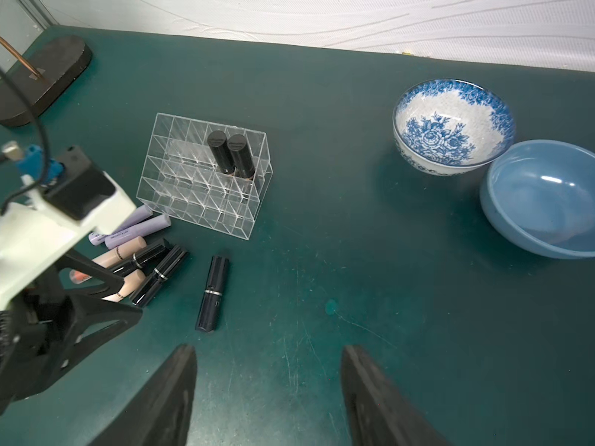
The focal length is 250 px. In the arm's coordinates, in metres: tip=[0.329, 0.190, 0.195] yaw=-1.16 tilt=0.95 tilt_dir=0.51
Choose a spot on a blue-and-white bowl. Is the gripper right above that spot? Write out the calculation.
Blue-and-white bowl: pixel (454, 126)
Spot straight below the gripper: (287, 358)
Offset right in the picture ≈ 0.219 m
Offset up in the picture ≈ 0.244 m
Picture right, in the arm's axes = (cos(yaw), sin(yaw)) = (cos(-1.16), sin(-1.16)) = (0.399, -0.917)
Picture up, in the arm's axes = (-sin(yaw), cos(yaw)) = (0.917, 0.399)
Move = offset right × picture right + offset up × picture up = 0.219 × (0.399, -0.917) + 0.244 × (0.917, 0.399) = (0.311, -0.103) m
Target = tip + move = (0.329, 0.190) + (0.311, -0.103) = (0.640, 0.087) m
Length of the move = √(0.311² + (-0.103)²) = 0.328 m
Lined up (within 0.02 m)? 0.328 ≥ 0.02, so no
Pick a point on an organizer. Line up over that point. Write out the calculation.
Organizer: pixel (216, 211)
Spot straight below the gripper: (287, 358)
Offset right in the picture ≈ -0.088 m
Offset up in the picture ≈ 0.163 m
Picture right, in the arm's axes = (cos(yaw), sin(yaw)) = (cos(-1.16), sin(-1.16)) = (0.399, -0.917)
Picture up, in the arm's axes = (-sin(yaw), cos(yaw)) = (0.917, 0.399)
Move = offset right × picture right + offset up × picture up = -0.088 × (0.399, -0.917) + 0.163 × (0.917, 0.399) = (0.114, 0.146) m
Target = tip + move = (0.329, 0.190) + (0.114, 0.146) = (0.443, 0.336) m
Length of the move = √(0.114² + 0.146²) = 0.185 m
Lined up before the move (within 0.02 m)? 0.185 ≥ 0.02, so no
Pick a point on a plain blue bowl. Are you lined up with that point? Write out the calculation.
Plain blue bowl: pixel (546, 189)
Spot straight below the gripper: (287, 358)
Offset right in the picture ≈ 0.297 m
Offset up in the picture ≈ 0.161 m
Picture right, in the arm's axes = (cos(yaw), sin(yaw)) = (cos(-1.16), sin(-1.16)) = (0.399, -0.917)
Picture up, in the arm's axes = (-sin(yaw), cos(yaw)) = (0.917, 0.399)
Move = offset right × picture right + offset up × picture up = 0.297 × (0.399, -0.917) + 0.161 × (0.917, 0.399) = (0.266, -0.208) m
Target = tip + move = (0.329, 0.190) + (0.266, -0.208) = (0.595, -0.018) m
Length of the move = √(0.266² + (-0.208)²) = 0.338 m
Lined up (within 0.02 m)? 0.338 ≥ 0.02, so no
